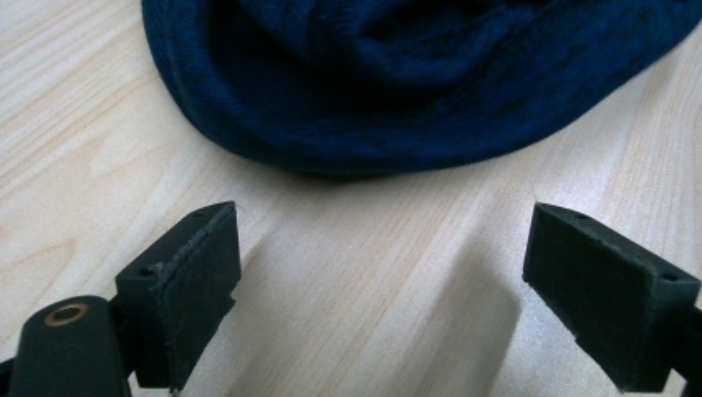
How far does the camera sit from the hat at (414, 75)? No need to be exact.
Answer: Roughly 11cm from the viewpoint.
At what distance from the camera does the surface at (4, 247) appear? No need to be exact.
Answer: I'd estimate 11cm.
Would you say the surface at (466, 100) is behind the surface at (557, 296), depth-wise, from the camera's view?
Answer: Yep.
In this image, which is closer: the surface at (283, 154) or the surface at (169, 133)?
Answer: The surface at (283, 154) is closer to the camera.
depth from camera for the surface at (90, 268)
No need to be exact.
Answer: I'd say 11cm.
